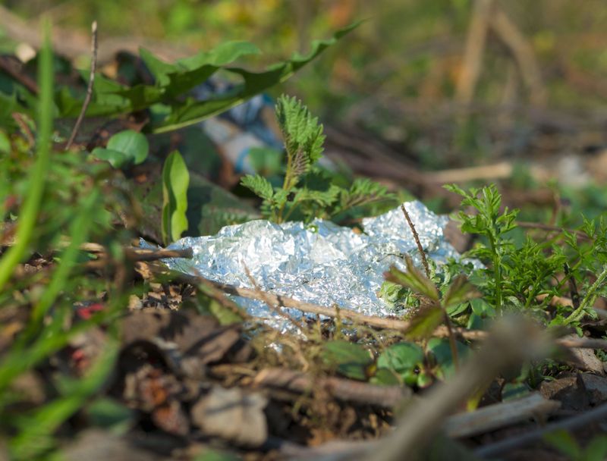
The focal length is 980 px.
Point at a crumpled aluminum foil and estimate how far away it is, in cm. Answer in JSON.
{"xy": [315, 258], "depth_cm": 51.0}
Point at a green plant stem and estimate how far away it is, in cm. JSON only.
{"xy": [67, 257], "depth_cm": 37.0}
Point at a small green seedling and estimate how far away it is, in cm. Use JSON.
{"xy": [306, 176], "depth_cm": 53.8}
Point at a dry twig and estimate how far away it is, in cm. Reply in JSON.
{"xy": [332, 387], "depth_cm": 41.0}
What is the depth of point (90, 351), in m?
0.393
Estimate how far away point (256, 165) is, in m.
0.659
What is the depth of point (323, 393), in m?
0.406
